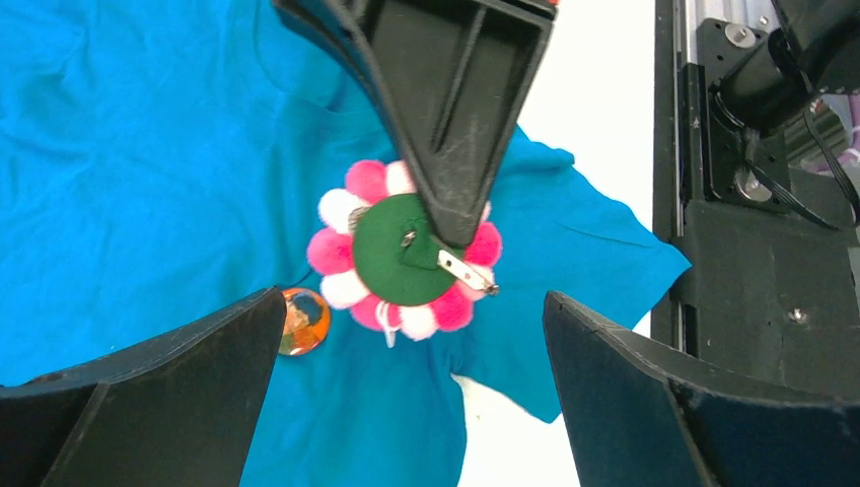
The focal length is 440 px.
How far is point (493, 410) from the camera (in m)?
0.28
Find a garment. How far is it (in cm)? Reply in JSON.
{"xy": [187, 122], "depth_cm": 32.2}
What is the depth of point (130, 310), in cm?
27.2
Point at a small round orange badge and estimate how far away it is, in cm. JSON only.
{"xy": [308, 314], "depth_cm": 27.9}
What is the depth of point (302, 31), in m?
0.18
